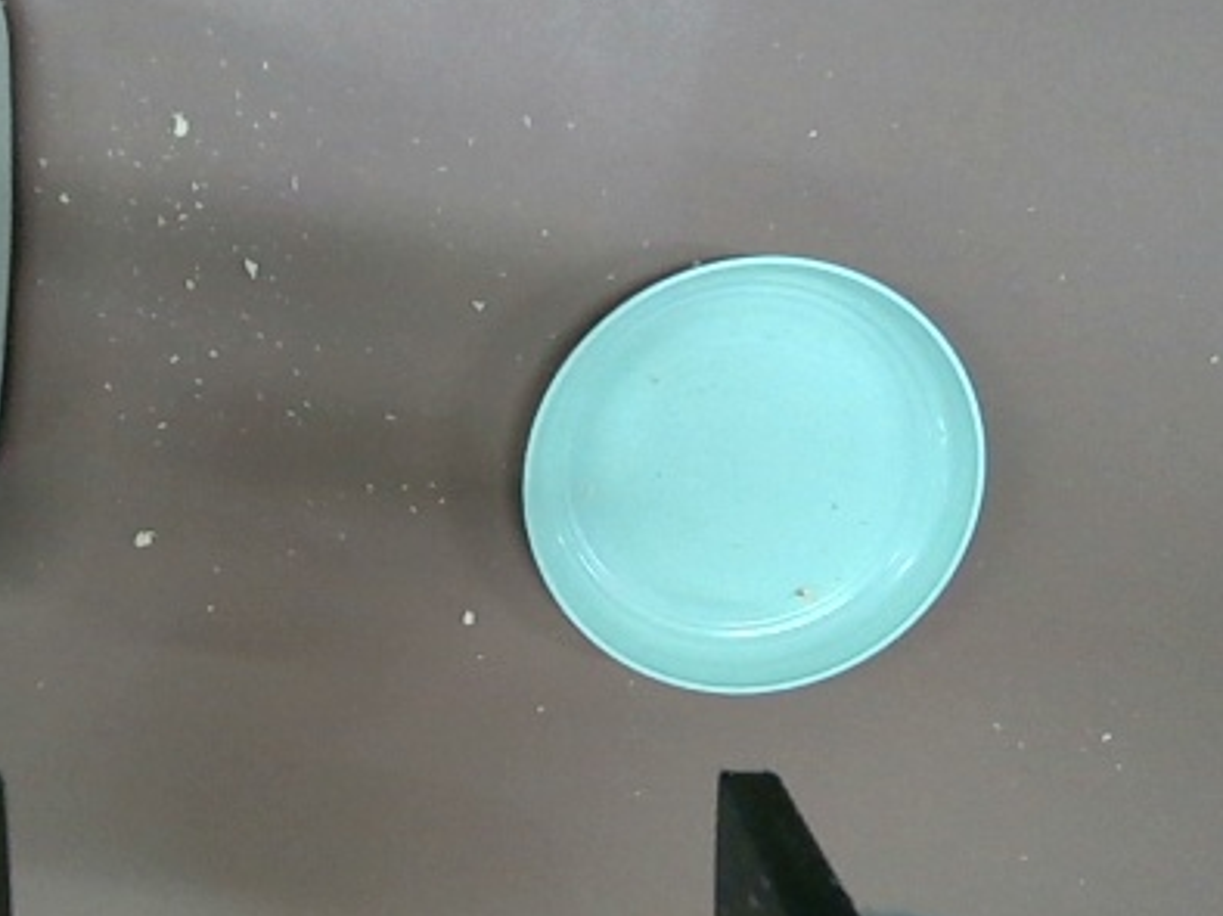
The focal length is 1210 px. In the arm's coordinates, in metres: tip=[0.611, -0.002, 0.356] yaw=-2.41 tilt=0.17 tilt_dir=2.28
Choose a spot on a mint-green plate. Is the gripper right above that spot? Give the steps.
Mint-green plate: pixel (752, 492)
Going straight down, the gripper lands at: (419, 268)
Gap right in the image ≈ 0.146 m
Gap up in the image ≈ -0.101 m
Image right, in the arm's axes = (cos(yaw), sin(yaw)) = (cos(-2.41), sin(-2.41)) = (-0.744, -0.668)
Image up, in the arm's axes = (-sin(yaw), cos(yaw)) = (0.668, -0.744)
Move = gap right * image right + gap up * image up = 0.146 * (-0.744, -0.668) + (-0.101) * (0.668, -0.744) = (-0.176, -0.022) m
Target = tip + move = (0.611, -0.002) + (-0.176, -0.022) = (0.435, -0.024) m
Length of the move = sqrt((-0.176)^2 + (-0.022)^2) = 0.177 m
Lined up (within 0.02 m)? 0.177 >= 0.02, so no
